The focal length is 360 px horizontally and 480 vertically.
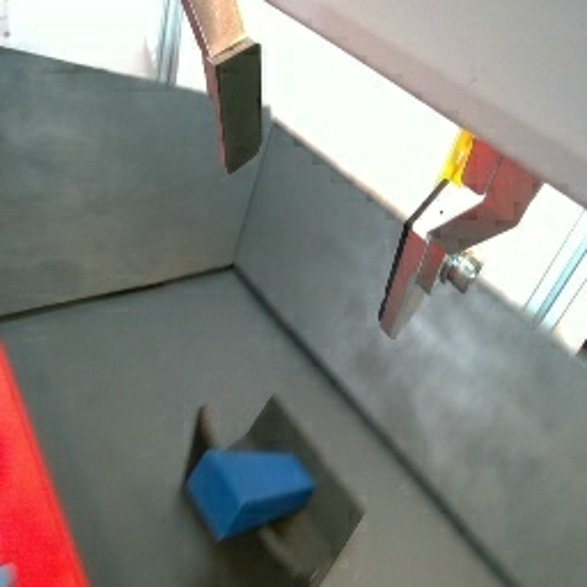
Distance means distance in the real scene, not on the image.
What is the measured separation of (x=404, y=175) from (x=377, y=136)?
0.229 feet

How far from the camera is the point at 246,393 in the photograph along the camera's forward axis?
408 millimetres

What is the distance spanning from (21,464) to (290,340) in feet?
1.080

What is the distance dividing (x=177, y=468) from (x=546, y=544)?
0.371 m

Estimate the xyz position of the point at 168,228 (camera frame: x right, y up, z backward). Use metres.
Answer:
(-0.159, 0.069, -0.484)

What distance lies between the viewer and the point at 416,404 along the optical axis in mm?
433

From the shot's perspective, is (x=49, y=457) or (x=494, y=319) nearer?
(x=49, y=457)

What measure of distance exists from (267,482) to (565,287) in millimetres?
441

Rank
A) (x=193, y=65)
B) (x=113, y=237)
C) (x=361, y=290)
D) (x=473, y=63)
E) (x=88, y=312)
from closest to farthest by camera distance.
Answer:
(x=473, y=63) < (x=88, y=312) < (x=113, y=237) < (x=361, y=290) < (x=193, y=65)

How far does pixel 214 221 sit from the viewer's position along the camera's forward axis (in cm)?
54.1

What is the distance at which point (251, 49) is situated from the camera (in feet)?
0.465

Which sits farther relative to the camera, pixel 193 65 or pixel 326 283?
pixel 193 65

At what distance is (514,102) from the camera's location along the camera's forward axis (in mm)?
61

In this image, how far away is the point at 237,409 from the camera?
38.8cm

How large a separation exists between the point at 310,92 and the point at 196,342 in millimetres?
440

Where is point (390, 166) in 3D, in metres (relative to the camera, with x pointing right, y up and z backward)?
(0.177, 0.165, -0.606)

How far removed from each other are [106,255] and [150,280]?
5.7 centimetres

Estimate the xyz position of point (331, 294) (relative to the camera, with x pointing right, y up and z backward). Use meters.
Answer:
(0.063, 0.001, -0.506)

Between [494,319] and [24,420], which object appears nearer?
[24,420]

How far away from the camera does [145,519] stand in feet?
0.923

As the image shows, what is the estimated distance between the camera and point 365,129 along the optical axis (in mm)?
620

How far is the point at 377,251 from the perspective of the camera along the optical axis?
514mm

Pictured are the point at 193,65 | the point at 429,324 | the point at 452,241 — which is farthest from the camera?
the point at 193,65
